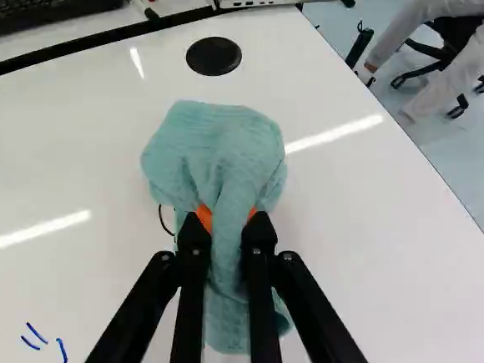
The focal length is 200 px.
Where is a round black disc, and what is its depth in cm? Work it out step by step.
Pixel: (212, 56)
Opposite edges: (186, 56), (241, 56)
Size in the image = 241 - 186 = 55 px
Physical size ≈ 8.9 cm
Depth = focal length × physical size / size in the image = 200 × 8.9 / 55 = 32.4 cm
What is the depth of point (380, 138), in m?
0.264
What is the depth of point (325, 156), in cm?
25.4
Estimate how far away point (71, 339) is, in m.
0.181
